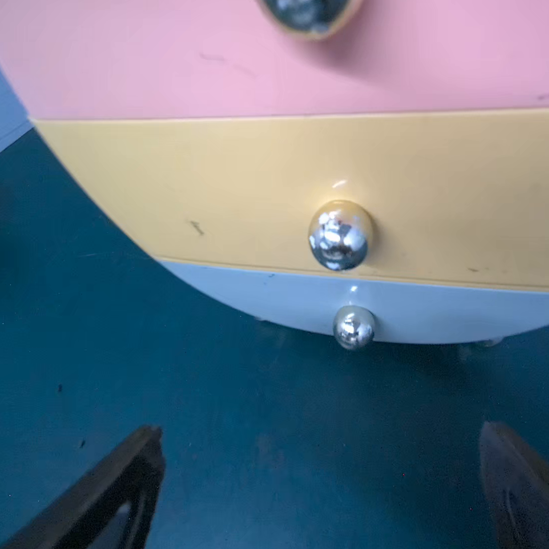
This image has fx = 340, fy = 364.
What is the distance between the camera and the lowest knob? A rough figure will do. Use a full sentence.
Answer: Looking through the camera, the lowest knob is about 15cm away.
The lowest knob — how wide is it in reality? A rough figure will do. Use a full sentence.
Answer: The physical width of the lowest knob comes out to 2cm.
